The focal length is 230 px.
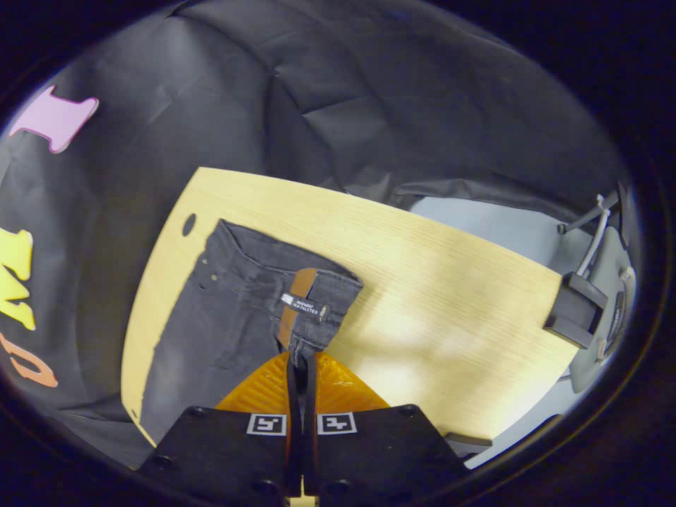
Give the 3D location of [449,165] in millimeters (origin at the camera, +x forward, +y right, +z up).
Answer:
(789, 475, 403)

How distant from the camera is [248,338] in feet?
0.77

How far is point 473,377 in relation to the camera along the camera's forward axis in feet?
0.47

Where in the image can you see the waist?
[313,296]

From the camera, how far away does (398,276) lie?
20.2 centimetres

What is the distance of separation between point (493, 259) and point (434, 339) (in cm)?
9.6

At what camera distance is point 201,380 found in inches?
9.60

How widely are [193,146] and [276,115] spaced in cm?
29.2

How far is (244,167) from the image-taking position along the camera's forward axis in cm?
59.3

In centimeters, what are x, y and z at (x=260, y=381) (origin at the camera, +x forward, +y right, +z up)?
(9.1, -3.6, -7.3)

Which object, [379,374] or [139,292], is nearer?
[379,374]

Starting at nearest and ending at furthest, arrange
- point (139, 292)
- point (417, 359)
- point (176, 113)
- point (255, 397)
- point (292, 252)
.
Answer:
point (255, 397) < point (417, 359) < point (292, 252) < point (176, 113) < point (139, 292)

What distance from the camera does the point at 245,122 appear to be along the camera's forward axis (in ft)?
1.68

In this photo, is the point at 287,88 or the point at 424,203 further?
the point at 424,203

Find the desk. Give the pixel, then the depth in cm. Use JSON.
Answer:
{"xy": [426, 310], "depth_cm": 18.3}

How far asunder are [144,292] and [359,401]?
629mm

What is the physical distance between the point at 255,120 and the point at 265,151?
125 millimetres

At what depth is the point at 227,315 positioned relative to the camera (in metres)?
0.26

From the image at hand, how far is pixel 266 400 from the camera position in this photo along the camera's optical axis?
7.5 centimetres
